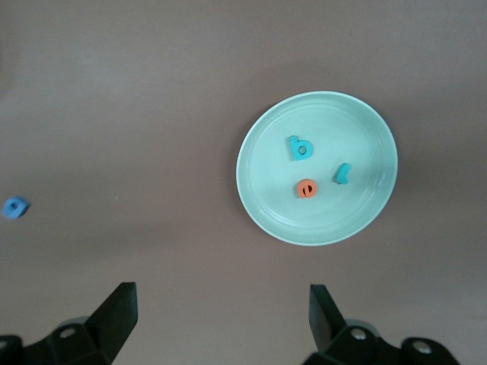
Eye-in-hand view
Say the move that gets the fingers lined up with the blue plate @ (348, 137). Report lengths in centimeters. Answer: Right by 14.2 centimetres and up by 9.4 centimetres.
how far till the fingertips are even with the blue plate
Report lengths in centimeters. Answer: Around 21.5 centimetres.
